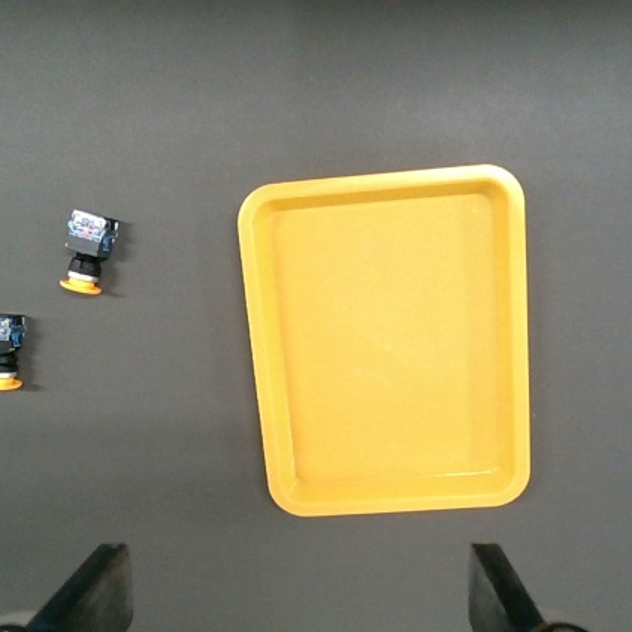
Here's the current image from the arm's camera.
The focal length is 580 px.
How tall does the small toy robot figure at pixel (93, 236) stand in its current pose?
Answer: As it sits, the small toy robot figure at pixel (93, 236) is 2.1 centimeters tall.
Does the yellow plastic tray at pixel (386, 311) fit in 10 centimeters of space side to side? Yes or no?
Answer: No.
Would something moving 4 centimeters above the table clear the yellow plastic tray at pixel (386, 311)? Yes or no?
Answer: Yes.
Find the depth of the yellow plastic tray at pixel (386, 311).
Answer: The range from the camera to the yellow plastic tray at pixel (386, 311) is 57.6 centimeters.
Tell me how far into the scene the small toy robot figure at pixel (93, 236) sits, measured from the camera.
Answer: Seen from the camera, the small toy robot figure at pixel (93, 236) lies at a depth of 56.5 centimeters.
